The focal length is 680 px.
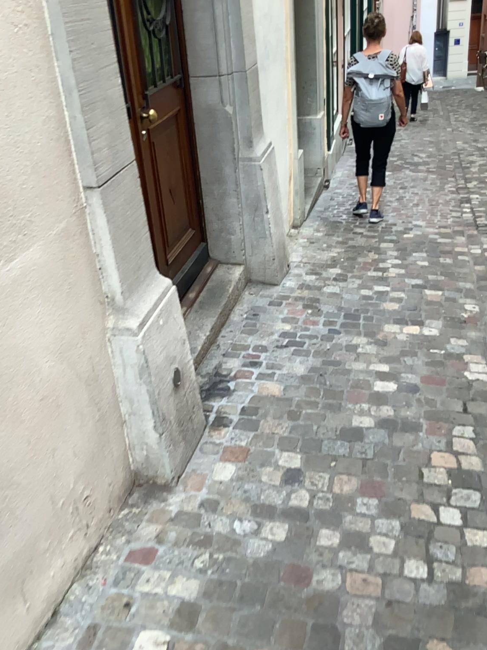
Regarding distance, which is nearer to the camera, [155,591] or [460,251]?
[155,591]

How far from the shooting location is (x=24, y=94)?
5.47 feet

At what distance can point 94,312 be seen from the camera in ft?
7.04

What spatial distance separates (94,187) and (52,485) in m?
0.87

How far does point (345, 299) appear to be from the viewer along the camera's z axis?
399 centimetres

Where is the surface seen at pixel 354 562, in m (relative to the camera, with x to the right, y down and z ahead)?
(0.34, 0.72, 2.07)

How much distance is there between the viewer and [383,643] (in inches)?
70.9

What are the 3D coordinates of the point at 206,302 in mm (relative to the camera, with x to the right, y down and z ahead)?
(-201, -121, 3731)

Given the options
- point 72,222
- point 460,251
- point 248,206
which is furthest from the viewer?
point 460,251

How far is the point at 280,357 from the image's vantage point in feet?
11.0

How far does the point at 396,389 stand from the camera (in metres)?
3.03

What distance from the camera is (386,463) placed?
2529 mm

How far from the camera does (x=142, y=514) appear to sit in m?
2.31

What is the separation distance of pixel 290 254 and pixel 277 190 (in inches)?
18.9

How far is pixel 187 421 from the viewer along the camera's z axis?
100 inches

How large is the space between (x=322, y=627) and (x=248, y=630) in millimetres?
200

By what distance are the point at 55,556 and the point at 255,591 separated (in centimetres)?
58

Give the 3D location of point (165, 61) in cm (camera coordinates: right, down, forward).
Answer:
(-40, -135, 347)

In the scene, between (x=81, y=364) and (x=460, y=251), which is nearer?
(x=81, y=364)

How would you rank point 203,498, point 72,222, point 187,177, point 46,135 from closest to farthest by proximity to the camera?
point 46,135 → point 72,222 → point 203,498 → point 187,177

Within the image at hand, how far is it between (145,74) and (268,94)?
127 cm

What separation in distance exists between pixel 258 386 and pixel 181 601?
1275 millimetres
